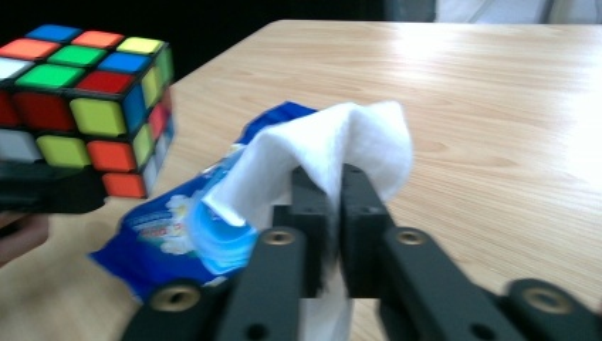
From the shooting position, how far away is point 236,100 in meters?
0.396

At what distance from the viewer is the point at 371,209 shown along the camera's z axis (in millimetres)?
75

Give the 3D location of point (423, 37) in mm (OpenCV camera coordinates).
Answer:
(159, -172, 393)

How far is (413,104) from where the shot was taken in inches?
11.78

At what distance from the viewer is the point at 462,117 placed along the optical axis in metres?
0.270

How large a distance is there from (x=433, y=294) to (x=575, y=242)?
183mm

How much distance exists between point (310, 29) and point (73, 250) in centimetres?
44.8

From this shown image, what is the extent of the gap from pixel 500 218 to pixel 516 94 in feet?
0.467

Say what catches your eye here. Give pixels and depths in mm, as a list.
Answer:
- wipe (334, 142): 94 mm
- cube (87, 107): 114 mm
- packet (176, 229): 217 mm

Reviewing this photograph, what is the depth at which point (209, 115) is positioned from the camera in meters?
0.385

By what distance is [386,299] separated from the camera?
69 mm

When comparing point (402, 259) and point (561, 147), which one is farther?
point (561, 147)

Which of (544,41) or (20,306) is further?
(544,41)

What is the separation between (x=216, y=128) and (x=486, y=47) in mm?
318

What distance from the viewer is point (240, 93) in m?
0.409

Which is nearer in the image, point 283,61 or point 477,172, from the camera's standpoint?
point 477,172

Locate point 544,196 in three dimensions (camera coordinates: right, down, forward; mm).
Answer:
(158, 16, 197)

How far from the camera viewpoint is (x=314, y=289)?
0.264 ft
